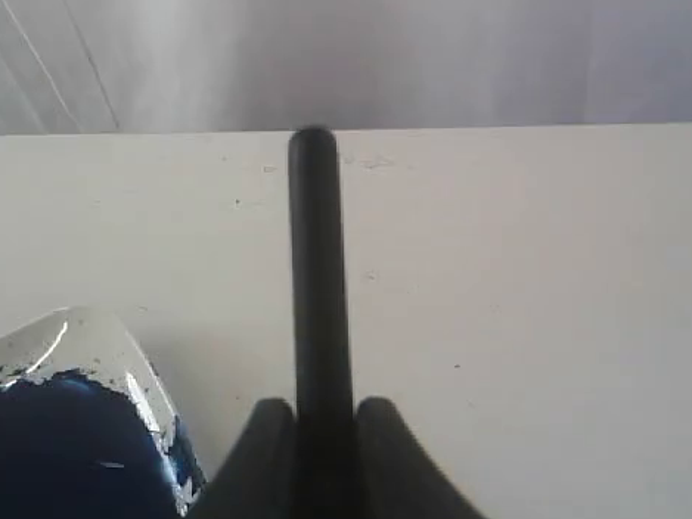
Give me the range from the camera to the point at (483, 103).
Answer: ~23.0in
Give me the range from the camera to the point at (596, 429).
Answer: ~13.2in
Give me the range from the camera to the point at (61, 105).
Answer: ~26.8in
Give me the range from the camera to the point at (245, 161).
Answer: ~19.9in
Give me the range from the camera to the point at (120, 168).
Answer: ~20.5in
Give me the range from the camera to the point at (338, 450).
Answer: ~4.2in
